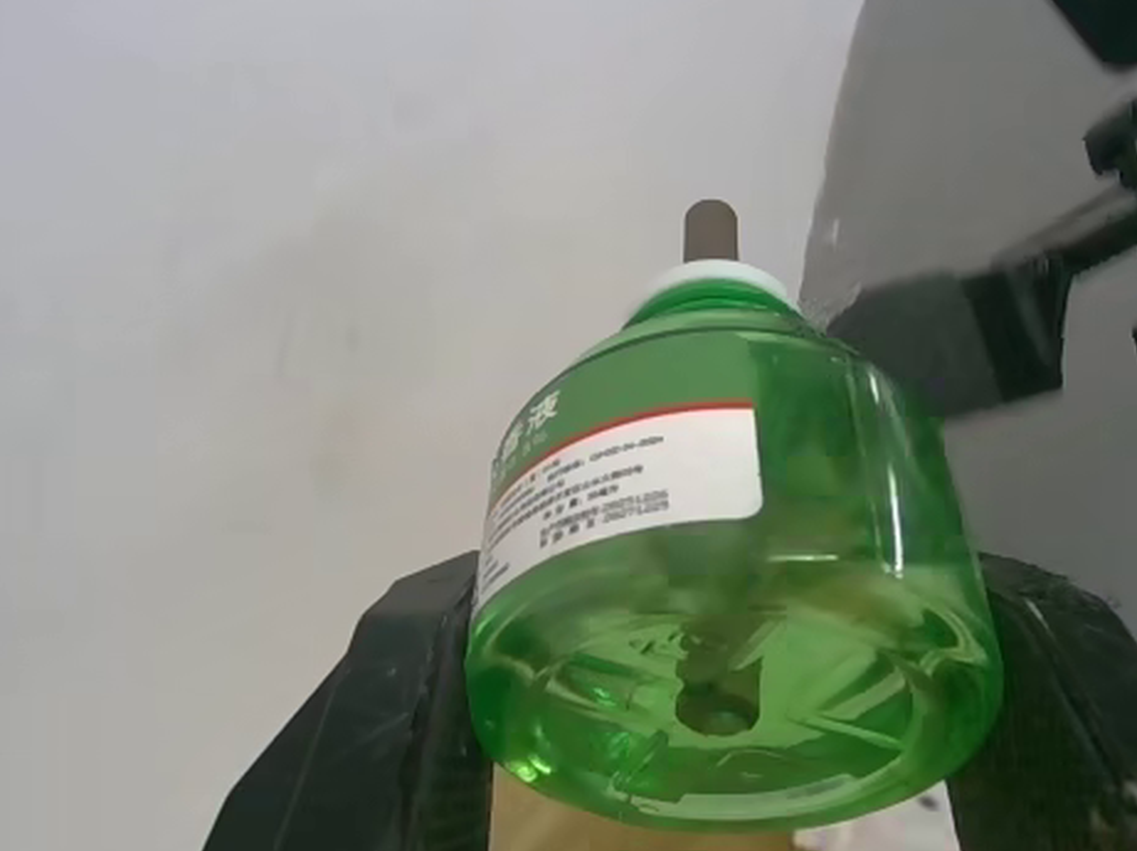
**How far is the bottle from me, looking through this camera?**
approx. 7.0 cm

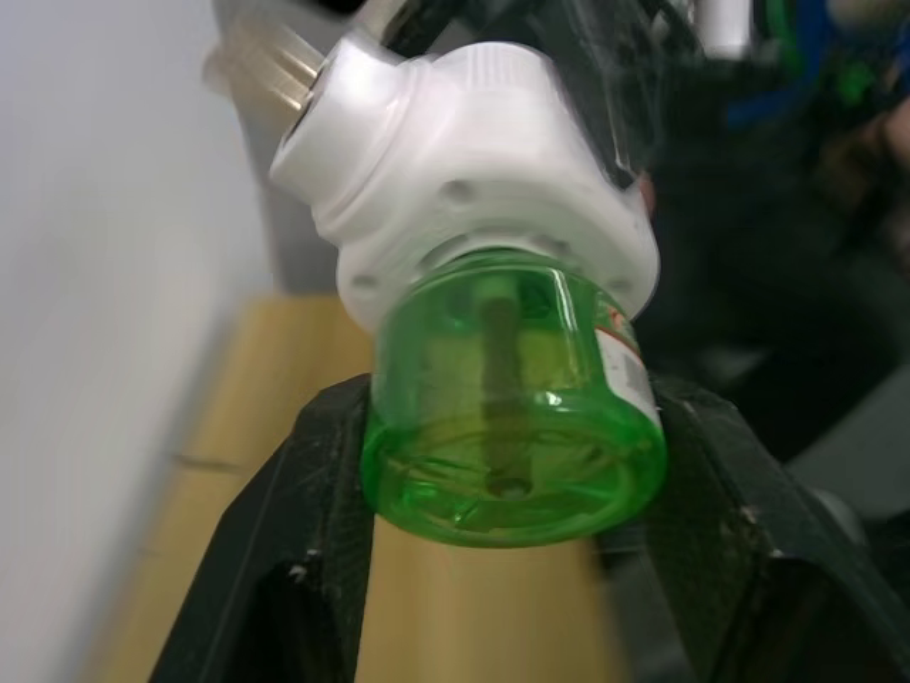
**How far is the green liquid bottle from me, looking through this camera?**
approx. 6.9 cm

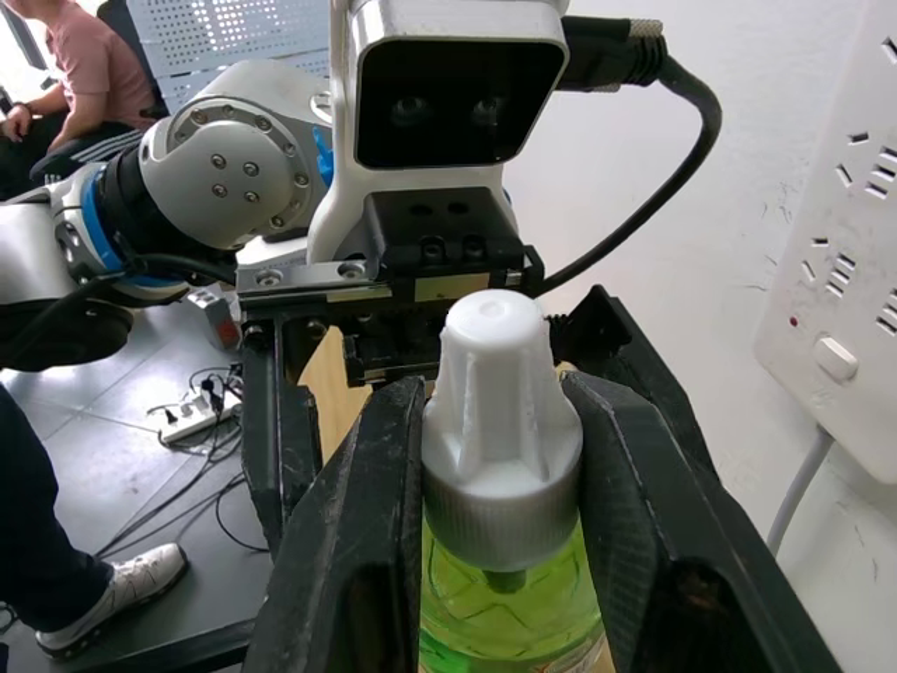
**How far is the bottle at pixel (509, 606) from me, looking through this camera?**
approx. 9.7 cm

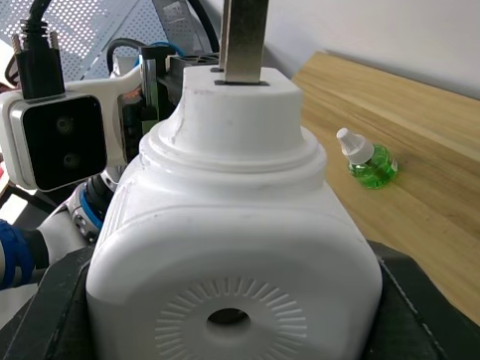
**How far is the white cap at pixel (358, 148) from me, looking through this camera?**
approx. 40.1 cm

